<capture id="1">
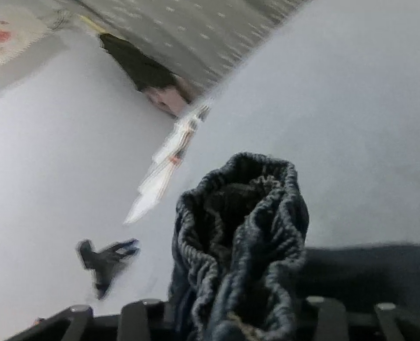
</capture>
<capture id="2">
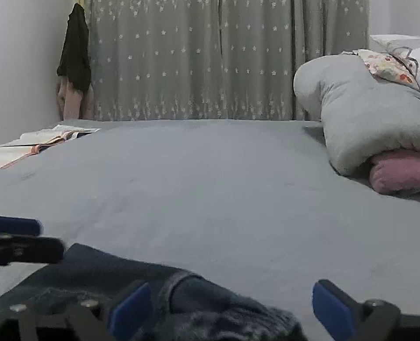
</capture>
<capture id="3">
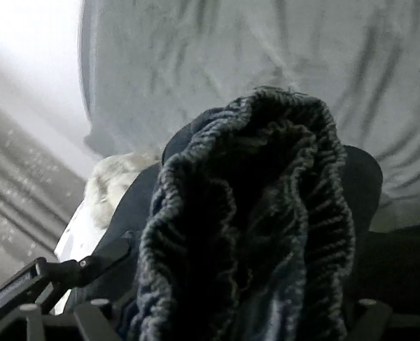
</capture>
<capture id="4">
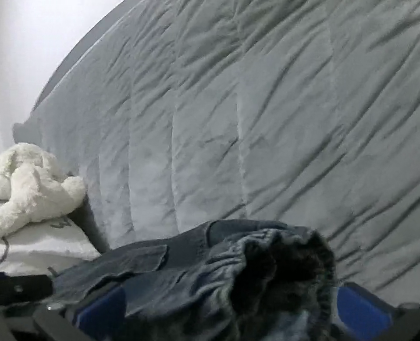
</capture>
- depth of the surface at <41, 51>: 1.24m
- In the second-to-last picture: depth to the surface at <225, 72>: 0.42m
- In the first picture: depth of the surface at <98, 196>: 2.01m
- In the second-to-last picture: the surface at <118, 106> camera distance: 0.88m
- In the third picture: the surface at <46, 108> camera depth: 2.06m
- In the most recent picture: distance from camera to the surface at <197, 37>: 0.47m
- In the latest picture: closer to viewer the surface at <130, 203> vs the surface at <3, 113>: the surface at <130, 203>
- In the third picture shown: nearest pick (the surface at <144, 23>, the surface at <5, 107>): the surface at <144, 23>
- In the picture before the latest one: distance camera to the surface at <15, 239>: 2.28m
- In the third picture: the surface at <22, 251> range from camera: 2.28m
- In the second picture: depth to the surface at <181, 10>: 2.47m
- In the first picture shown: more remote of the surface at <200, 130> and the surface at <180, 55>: the surface at <180, 55>
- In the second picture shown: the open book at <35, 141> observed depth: 1.23m
